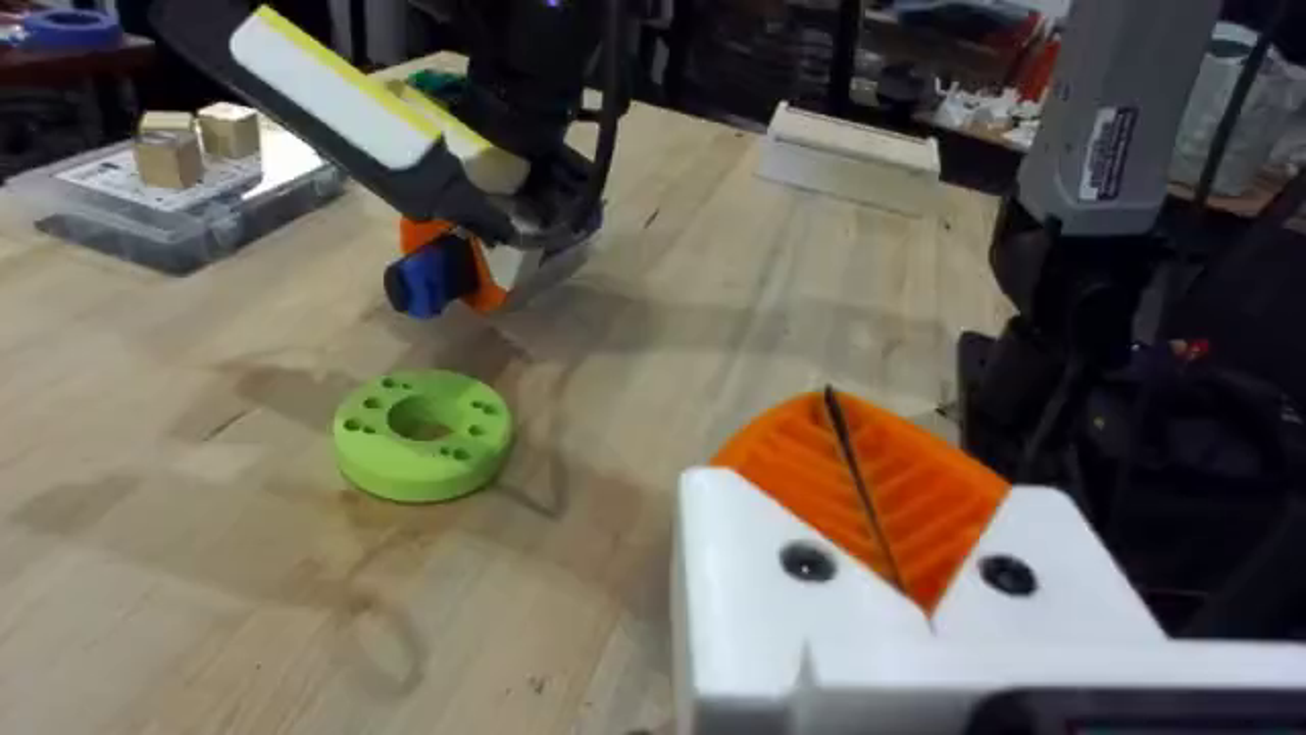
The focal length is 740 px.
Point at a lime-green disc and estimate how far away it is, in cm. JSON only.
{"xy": [423, 421], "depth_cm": 41.0}
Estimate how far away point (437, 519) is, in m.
0.363
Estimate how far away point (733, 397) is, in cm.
48.7
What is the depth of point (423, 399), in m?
0.407
